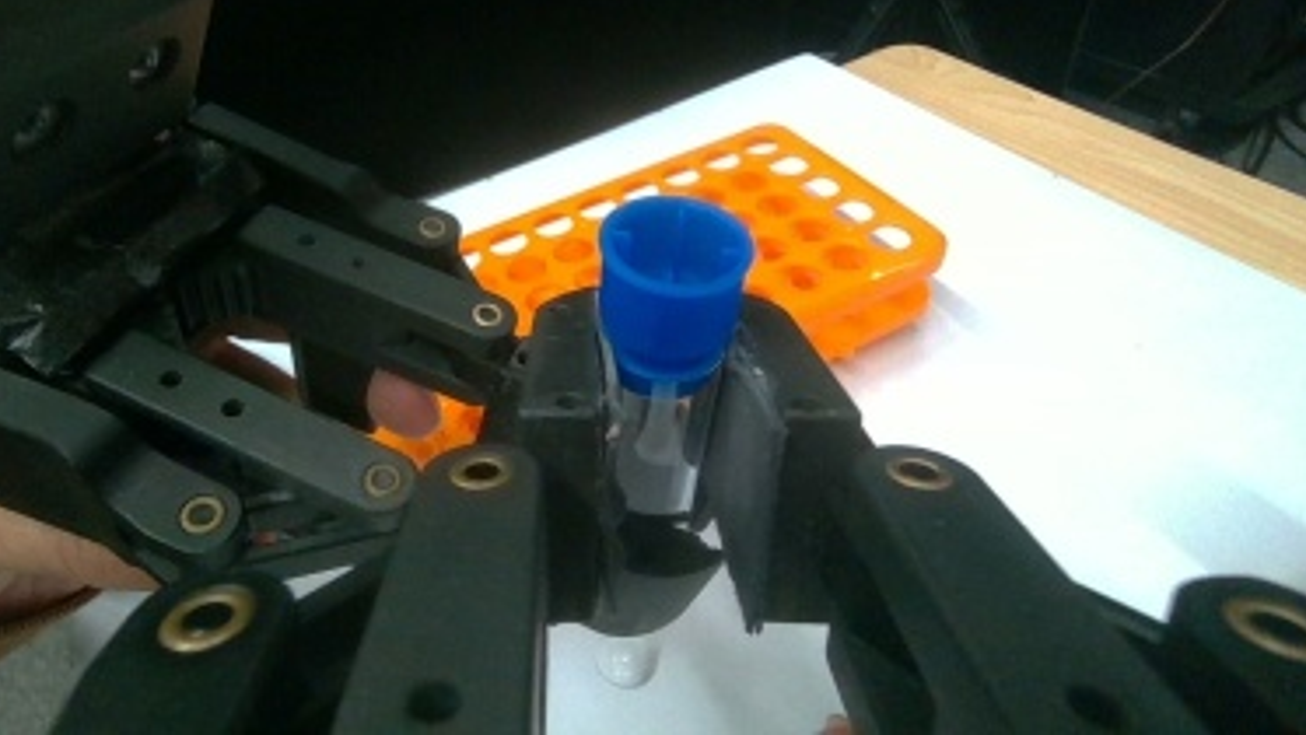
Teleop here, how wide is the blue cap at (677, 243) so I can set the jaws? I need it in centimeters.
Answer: roughly 1.2 centimeters
